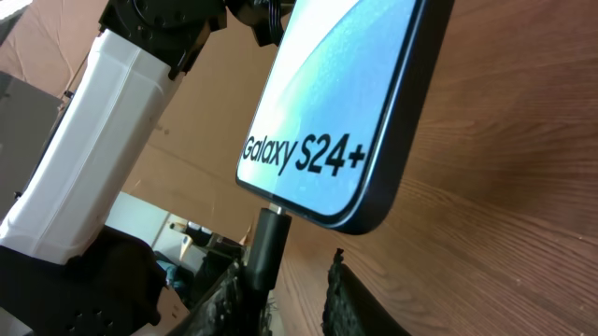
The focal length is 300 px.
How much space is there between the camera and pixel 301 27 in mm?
105

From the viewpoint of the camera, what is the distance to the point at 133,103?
22.1 cm

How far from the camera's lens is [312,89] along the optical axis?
0.08 m

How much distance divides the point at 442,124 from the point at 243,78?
1.745 ft

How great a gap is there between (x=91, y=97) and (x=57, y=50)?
0.68 metres

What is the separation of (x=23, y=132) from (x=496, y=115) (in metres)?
3.46

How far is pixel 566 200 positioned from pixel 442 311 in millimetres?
193

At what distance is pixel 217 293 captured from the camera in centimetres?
7.0

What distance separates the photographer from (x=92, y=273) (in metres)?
0.25

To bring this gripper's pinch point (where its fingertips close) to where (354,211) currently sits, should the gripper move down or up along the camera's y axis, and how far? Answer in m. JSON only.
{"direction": "up", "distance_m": 0.027}

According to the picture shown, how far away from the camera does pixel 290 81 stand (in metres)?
0.10

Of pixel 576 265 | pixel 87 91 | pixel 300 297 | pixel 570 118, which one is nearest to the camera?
pixel 87 91

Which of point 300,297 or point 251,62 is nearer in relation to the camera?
point 300,297

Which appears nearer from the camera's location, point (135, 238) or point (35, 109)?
point (135, 238)

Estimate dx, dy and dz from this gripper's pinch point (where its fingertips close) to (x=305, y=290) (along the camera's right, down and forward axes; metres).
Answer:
(0.020, 0.251, 0.601)

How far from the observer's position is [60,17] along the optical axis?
0.70m

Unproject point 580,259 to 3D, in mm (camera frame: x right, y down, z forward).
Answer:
(274, 90, 290)

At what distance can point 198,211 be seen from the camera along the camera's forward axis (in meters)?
0.86

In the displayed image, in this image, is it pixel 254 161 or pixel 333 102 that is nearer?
pixel 333 102

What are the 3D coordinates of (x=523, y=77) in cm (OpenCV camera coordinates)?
(33.5, -13.1, 44.3)

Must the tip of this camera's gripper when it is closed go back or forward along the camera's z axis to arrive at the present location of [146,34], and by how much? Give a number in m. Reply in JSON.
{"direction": "forward", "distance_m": 0.115}

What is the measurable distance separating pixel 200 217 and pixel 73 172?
66.5 centimetres

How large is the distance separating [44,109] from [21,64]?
2522 millimetres

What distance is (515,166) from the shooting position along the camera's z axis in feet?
1.28

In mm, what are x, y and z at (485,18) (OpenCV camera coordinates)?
(368, -289, 585)

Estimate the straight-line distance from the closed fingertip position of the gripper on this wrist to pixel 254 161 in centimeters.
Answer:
4.0

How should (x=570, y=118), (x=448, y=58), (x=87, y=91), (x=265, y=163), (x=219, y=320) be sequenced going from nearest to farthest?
(x=219, y=320), (x=265, y=163), (x=87, y=91), (x=570, y=118), (x=448, y=58)
